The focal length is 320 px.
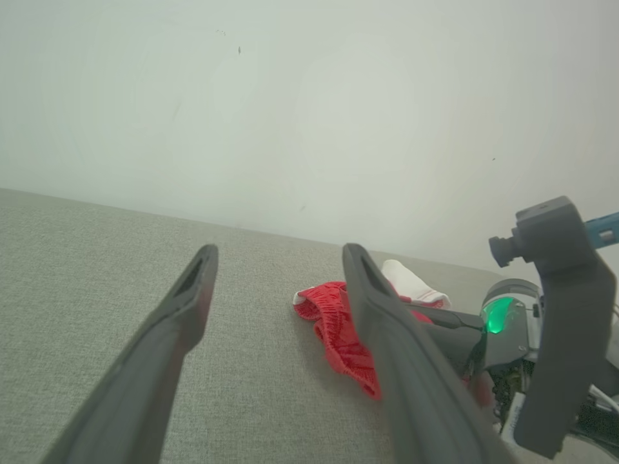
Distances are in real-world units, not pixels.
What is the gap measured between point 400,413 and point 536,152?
85.8 centimetres

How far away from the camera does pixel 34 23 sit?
1.360 ft

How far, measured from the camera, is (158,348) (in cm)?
6.1

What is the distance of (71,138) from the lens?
1.617 feet

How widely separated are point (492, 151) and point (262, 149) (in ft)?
1.643

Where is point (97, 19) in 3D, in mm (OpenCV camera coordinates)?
(-320, -325, 436)

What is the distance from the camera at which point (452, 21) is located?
566 millimetres

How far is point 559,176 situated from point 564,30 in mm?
318

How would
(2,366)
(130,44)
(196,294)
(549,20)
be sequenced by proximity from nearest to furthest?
(196,294), (2,366), (130,44), (549,20)

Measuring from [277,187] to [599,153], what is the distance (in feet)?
2.543

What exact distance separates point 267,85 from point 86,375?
1.648 feet

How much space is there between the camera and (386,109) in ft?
2.006

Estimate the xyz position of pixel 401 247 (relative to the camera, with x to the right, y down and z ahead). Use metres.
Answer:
(0.219, 0.038, 0.771)

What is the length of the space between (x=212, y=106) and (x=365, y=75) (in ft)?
0.912

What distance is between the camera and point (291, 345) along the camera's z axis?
285mm

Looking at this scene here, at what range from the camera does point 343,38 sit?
53.6 cm

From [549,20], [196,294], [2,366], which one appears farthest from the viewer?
[549,20]

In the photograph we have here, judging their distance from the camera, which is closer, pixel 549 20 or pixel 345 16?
pixel 345 16

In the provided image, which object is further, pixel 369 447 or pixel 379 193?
pixel 379 193

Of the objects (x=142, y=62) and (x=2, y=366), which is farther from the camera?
(x=142, y=62)

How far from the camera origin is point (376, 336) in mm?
80

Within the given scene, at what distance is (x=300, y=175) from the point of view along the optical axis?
2.062ft

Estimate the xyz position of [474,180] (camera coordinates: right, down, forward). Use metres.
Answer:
(0.366, -0.116, 0.730)
